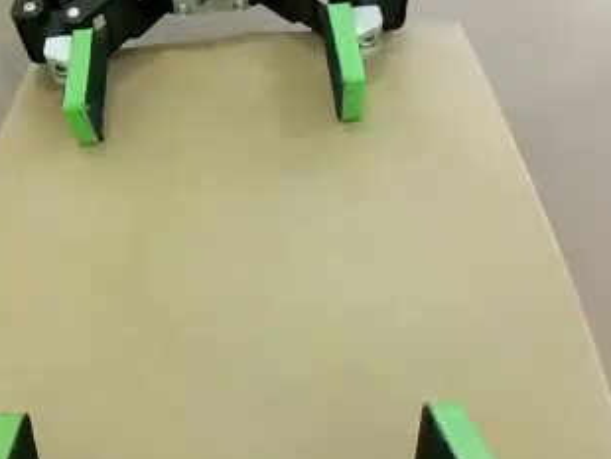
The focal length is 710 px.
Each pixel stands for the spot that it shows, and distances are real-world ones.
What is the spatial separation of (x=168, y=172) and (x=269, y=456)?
10.8 centimetres

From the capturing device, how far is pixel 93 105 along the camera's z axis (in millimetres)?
241

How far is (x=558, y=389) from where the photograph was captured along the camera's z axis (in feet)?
0.553

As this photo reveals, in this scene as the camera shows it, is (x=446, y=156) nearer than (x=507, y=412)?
No

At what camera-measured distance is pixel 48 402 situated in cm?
16.7

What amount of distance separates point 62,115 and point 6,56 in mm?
246

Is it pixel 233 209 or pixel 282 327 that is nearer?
pixel 282 327

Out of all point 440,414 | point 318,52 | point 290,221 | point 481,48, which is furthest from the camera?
point 481,48

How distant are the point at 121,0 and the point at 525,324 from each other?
18.7cm

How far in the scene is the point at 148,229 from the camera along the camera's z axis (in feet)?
0.696

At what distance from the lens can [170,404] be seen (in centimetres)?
16.9

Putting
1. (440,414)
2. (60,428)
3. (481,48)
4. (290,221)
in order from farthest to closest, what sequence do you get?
(481,48) → (290,221) → (60,428) → (440,414)

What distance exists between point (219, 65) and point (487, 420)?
0.568 ft

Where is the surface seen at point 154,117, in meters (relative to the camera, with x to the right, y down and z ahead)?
(-0.054, -0.041, 0.253)

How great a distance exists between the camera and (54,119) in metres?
0.255

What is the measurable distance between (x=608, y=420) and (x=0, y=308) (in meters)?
0.164

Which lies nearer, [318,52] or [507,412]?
[507,412]

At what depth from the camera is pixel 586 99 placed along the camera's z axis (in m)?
0.385

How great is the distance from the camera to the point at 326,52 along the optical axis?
0.850ft

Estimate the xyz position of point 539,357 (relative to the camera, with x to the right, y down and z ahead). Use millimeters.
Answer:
(60, 33, 175)

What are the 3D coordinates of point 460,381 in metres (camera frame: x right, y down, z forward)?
(0.039, 0.037, 0.172)

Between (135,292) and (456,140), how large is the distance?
0.382ft

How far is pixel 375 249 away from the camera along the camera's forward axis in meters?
0.204
